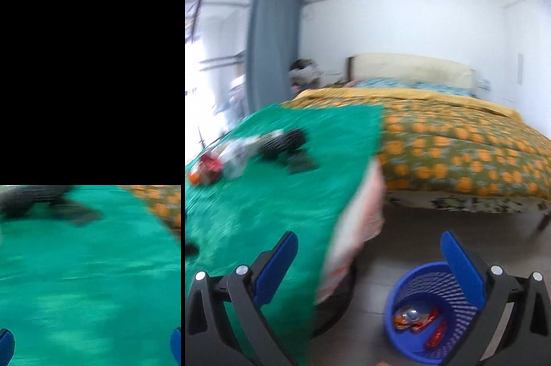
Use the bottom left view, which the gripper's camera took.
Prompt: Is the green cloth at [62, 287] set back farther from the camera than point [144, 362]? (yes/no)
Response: yes

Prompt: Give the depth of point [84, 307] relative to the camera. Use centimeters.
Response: 17.9 cm from the camera.

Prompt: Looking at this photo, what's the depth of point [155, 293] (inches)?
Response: Roughly 7.8 in.

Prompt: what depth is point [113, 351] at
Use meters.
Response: Around 0.151 m.

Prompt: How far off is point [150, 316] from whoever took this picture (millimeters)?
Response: Approximately 179 mm.

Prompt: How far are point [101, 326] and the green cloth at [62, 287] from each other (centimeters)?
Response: 5.6 cm or so.

